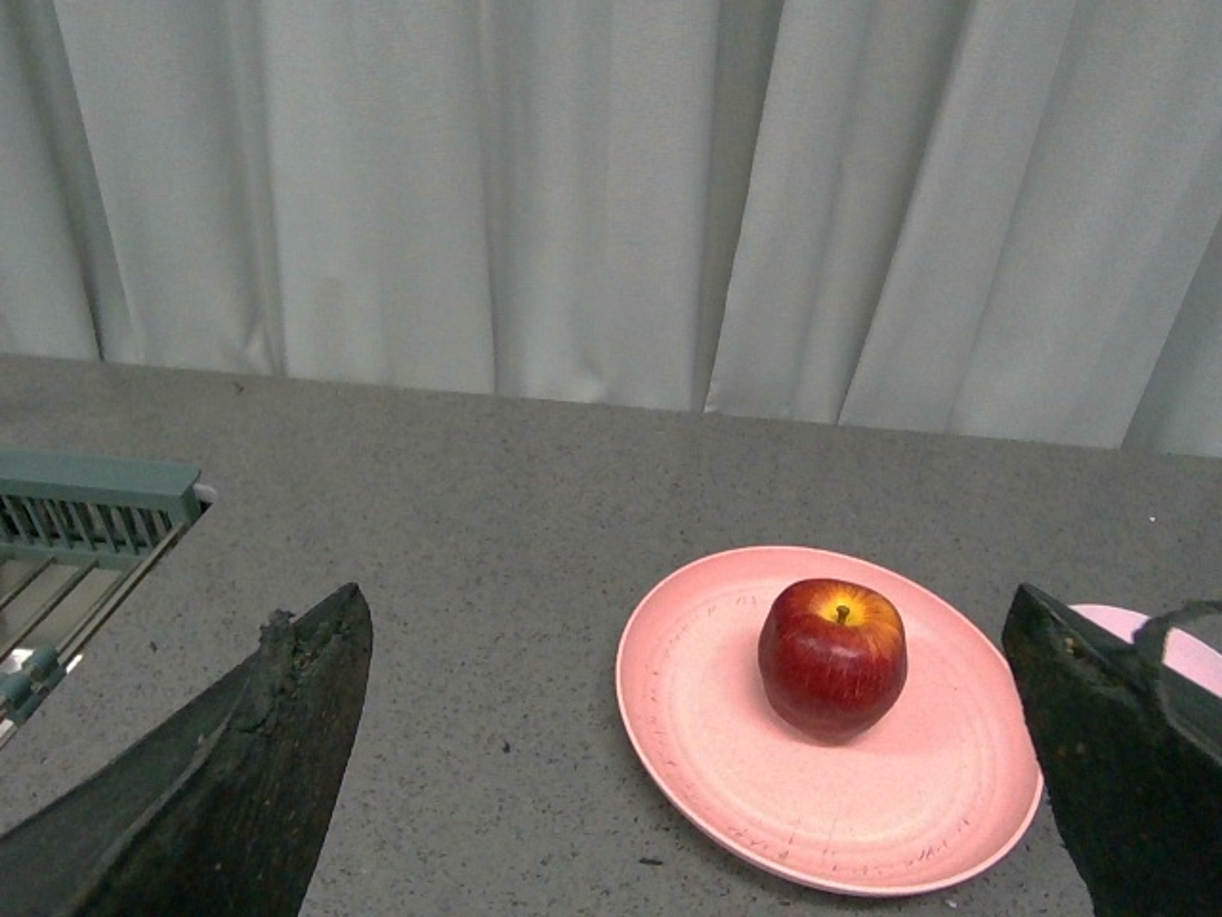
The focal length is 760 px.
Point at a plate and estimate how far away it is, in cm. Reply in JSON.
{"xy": [905, 810], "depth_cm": 38.3}
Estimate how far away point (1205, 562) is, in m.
0.579
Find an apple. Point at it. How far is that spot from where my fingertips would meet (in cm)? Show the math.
Where the fingertips would meet: pixel (686, 608), depth ≈ 10.2 cm
Apple: pixel (833, 650), depth ≈ 37.8 cm
Forward = object depth - fingertip depth = 37.8 - 10.2 = 27.6 cm
Right of the fingertips ≈ 10.1 cm
Down from the fingertips ≈ 7.1 cm
Total distance = √(forward² + right² + down²) = √(27.6² + 10.1² + 7.1²) = 30.2 cm
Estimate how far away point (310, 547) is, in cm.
53.9
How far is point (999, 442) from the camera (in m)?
0.711
